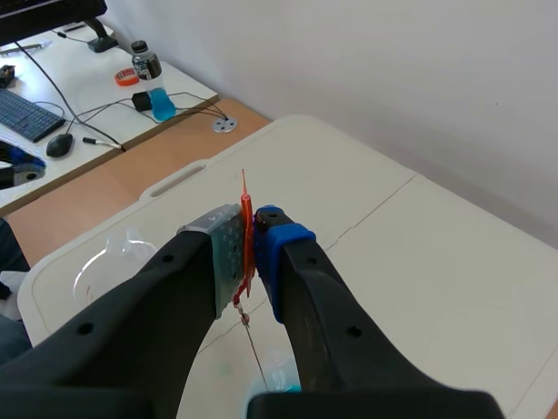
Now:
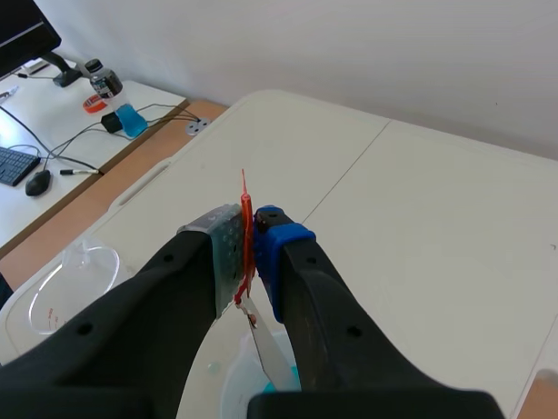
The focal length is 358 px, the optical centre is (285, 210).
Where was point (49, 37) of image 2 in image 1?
[95, 3]
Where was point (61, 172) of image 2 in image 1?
[84, 139]
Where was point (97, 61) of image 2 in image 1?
[144, 43]
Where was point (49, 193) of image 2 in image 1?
[69, 157]
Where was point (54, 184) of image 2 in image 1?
[74, 150]
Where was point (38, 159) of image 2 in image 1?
[63, 121]
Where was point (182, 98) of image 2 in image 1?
[213, 93]
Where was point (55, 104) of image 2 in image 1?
[86, 67]
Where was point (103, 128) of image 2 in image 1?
[132, 105]
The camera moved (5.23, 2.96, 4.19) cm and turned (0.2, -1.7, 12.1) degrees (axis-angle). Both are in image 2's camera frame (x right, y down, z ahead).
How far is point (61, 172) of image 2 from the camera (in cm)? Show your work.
In image 1: (84, 139)
Lens distortion: small
Corrected for the turn = (84, 139) rotated by (-0.2, 1.7, -12.1) degrees = (88, 183)
Shift in x = 88 - 61 = 27 px
Pixels from centre = 88 - 285 = -197 px
Depth = (focal length · move right - pixels from centre · move ahead) / shift = (358 · 5.23 - (-197) · 4.19) / 27 = (1872.34 - (-825.43)) / 27 = 2697.77 / 27 = 99.9 cm
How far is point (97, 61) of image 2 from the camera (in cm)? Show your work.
In image 1: (144, 43)
Lens distortion: small
Corrected for the turn = (144, 43) rotated by (-0.2, 1.7, -12.1) degrees = (125, 78)
Shift in x = 125 - 97 = 28 px
Pixels from centre = 125 - 285 = -160 px
Depth = (focal length · move right - pixels from centre · move ahead) / shift = (358 · 5.23 - (-160) · 4.19) / 28 = (1872.34 - (-670.4)) / 28 = 2542.74 / 28 = 90.8 cm
